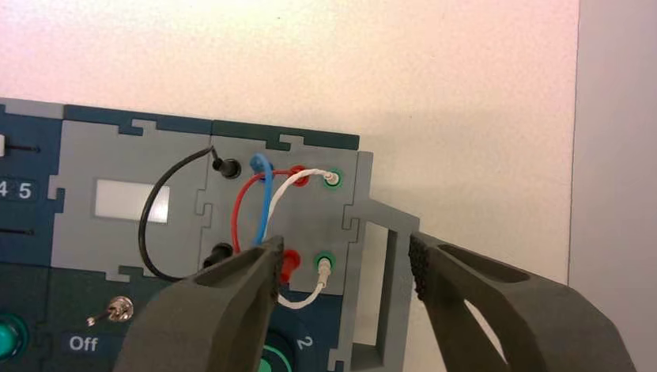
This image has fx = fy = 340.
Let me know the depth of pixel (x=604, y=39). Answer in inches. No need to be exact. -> Approximately 12 inches.
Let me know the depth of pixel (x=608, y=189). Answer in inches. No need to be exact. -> Approximately 12 inches.
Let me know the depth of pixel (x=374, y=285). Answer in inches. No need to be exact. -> Approximately 12 inches.
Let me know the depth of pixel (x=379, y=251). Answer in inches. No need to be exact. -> Approximately 12 inches.
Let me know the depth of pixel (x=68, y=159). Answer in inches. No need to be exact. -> Approximately 9 inches.
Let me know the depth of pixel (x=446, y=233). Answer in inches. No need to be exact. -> Approximately 13 inches.
